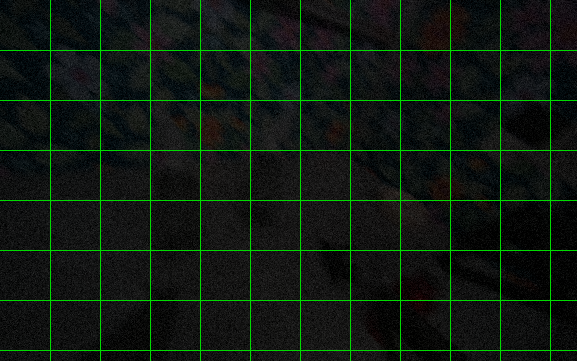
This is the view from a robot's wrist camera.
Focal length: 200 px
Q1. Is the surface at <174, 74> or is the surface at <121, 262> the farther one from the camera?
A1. surface at <174, 74>

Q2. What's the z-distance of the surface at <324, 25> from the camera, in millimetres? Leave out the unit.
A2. 545

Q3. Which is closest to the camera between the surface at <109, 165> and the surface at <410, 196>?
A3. surface at <109, 165>

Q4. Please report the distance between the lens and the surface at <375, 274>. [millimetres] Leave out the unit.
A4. 403

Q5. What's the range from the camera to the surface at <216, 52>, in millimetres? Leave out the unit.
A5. 472

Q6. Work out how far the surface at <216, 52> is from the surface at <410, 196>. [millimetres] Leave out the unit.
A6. 640

